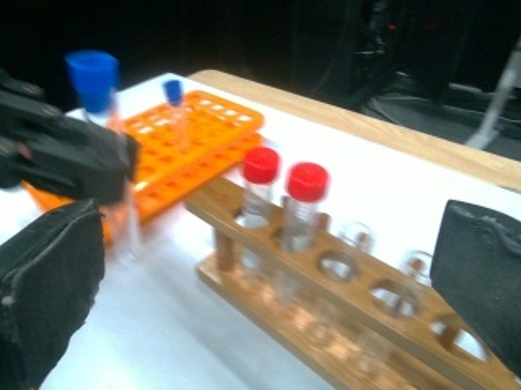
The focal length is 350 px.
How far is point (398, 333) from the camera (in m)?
0.155
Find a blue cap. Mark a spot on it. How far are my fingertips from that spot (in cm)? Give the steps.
Where the fingertips would meet: at (258, 221), depth ≈ 11.2 cm
Blue cap: at (93, 65), depth ≈ 12.9 cm
Forward = object depth − fingertip depth = 12.9 − 11.2 = 1.7 cm
Right of the fingertips ≈ -5.9 cm
Down from the fingertips ≈ -5.6 cm
Distance = √(forward² + right² + down²) = √(1.7² + (-5.9)² + (-5.6)²) = 8.3 cm
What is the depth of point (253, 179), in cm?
18.4
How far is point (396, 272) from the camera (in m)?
0.178
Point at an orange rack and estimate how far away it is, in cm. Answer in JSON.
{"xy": [171, 171], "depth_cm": 33.1}
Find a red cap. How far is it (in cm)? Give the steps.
Position in the image: (308, 176)
Edge pixels: (288, 182), (328, 182)
Span in pixels = 328 − 288 = 40 px
Physical span ≈ 1.8 cm
Depth = focal length × physical span / span in pixels = 350 × 1.8 / 40 = 15.8 cm
